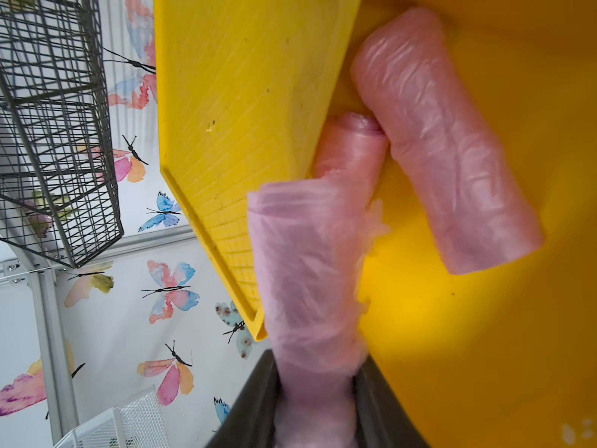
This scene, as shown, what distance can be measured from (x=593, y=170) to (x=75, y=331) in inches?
29.37

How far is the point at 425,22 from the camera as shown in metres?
0.099

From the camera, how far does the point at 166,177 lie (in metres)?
0.258

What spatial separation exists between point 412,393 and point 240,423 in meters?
0.153

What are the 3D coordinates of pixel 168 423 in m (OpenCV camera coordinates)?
(-0.265, 0.380, 0.525)

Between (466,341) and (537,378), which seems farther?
(466,341)

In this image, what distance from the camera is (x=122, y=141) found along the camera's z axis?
42.4 cm

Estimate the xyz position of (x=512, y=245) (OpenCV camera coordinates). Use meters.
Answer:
(0.077, 0.007, 0.087)

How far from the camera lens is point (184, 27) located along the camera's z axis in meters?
0.168

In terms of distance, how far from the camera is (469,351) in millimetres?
136

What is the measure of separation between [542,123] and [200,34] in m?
0.181

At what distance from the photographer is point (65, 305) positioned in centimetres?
53.9

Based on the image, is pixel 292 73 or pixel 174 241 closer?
pixel 292 73

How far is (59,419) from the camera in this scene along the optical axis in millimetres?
435

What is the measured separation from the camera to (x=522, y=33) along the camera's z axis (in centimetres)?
9.2

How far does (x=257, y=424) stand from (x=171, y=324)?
2.086ft

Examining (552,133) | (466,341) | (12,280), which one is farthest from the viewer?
(12,280)
